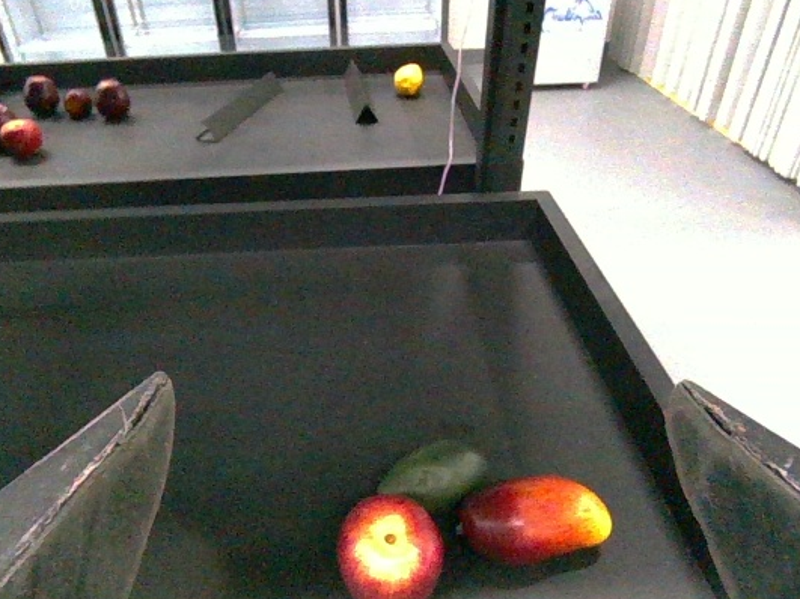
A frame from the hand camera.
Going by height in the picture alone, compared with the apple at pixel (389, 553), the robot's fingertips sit higher.
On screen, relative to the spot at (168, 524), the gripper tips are higher.
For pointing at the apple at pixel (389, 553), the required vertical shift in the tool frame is down.
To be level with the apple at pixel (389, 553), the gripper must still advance 194 millimetres.
